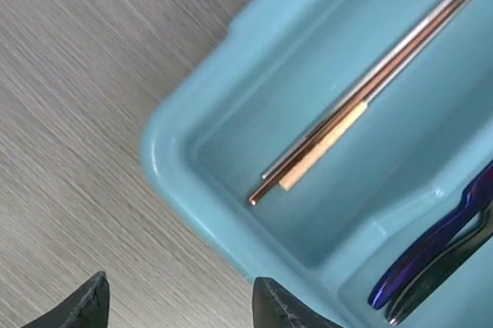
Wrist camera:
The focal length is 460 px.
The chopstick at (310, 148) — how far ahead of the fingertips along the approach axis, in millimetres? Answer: 162mm.
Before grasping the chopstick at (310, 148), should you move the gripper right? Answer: Yes.
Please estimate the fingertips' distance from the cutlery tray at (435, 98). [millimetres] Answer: 261mm.
